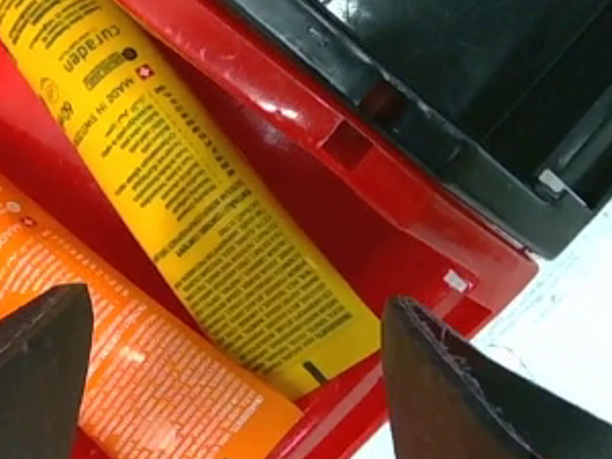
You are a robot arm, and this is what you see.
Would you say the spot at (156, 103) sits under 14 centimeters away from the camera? nope
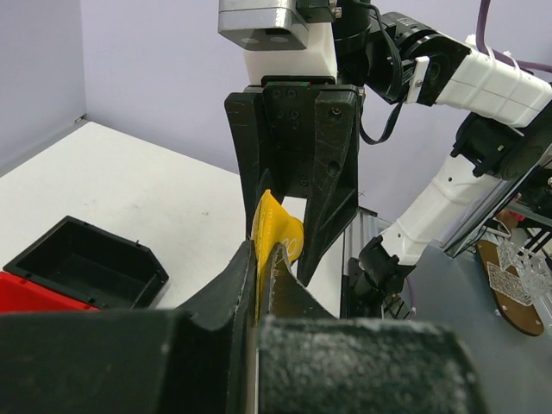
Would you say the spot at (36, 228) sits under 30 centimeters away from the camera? nope
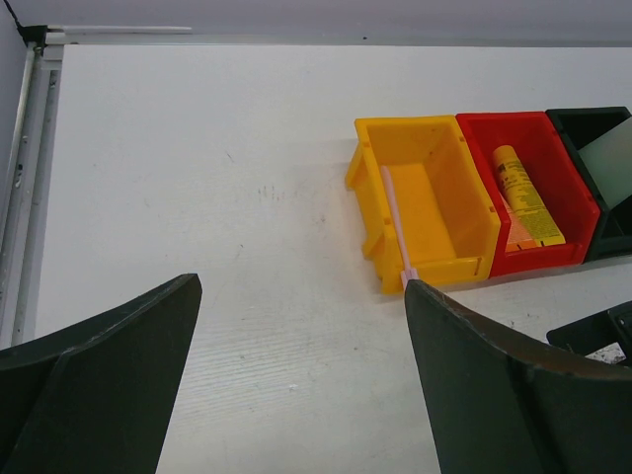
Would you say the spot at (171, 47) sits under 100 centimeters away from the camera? yep
